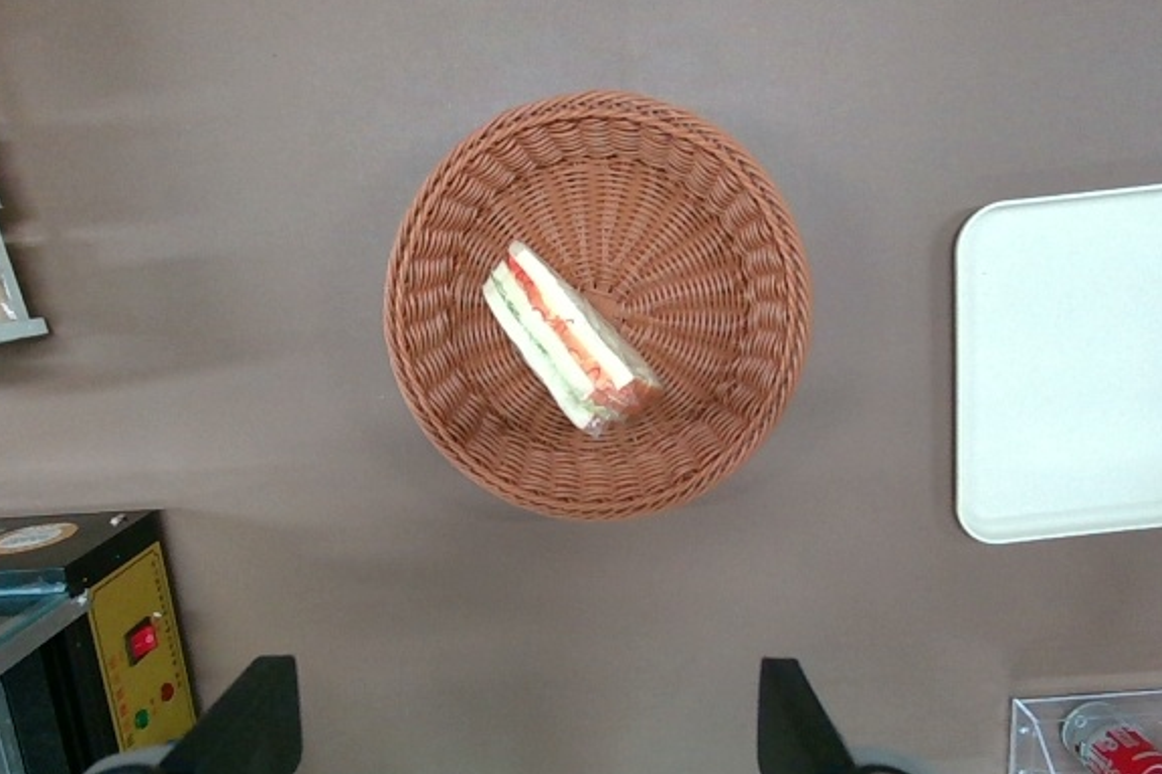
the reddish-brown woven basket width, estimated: 11.4 inches
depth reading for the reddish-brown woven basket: 22.2 inches
